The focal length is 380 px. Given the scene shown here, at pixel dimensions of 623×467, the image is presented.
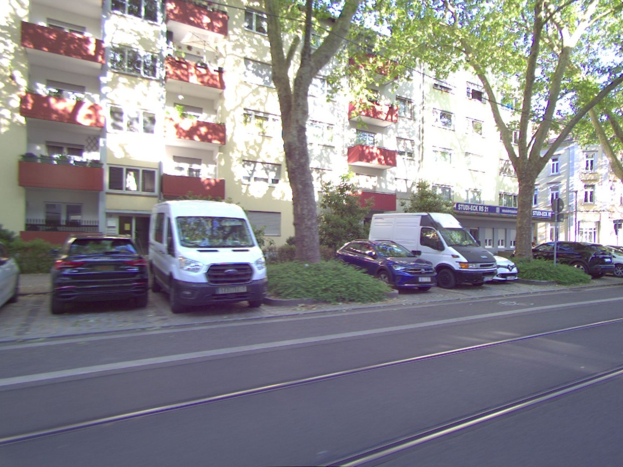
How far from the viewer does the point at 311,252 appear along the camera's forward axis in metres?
10.9

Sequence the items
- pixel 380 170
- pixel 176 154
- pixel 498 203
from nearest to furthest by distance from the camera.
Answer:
1. pixel 176 154
2. pixel 380 170
3. pixel 498 203

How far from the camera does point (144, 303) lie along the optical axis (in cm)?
864

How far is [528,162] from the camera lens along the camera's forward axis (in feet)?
54.1

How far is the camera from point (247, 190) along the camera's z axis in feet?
70.8

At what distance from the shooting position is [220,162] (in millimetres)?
20808

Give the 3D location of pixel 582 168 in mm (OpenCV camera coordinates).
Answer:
(30524, -7054, 43156)

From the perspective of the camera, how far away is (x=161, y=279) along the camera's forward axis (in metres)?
8.17

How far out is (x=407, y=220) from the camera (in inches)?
564

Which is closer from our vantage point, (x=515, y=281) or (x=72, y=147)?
(x=515, y=281)

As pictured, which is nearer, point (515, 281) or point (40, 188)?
point (515, 281)

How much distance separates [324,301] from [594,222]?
1812 inches

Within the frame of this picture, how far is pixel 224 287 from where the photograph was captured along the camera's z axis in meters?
7.51

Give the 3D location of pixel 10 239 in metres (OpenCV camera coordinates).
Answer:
(-10.72, 0.20, 13.69)

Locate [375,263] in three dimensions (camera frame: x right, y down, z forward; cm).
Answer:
(200, 90, 1195)

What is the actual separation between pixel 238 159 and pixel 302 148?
11199 millimetres

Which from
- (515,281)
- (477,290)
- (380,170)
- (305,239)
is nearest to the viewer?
(305,239)

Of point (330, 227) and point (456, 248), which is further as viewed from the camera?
point (330, 227)

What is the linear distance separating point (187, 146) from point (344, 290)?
1498 cm

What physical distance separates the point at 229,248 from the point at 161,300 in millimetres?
2311

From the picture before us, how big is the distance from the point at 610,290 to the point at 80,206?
862 inches

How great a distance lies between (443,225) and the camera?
13504 mm

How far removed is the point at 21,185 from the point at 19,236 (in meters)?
2.08
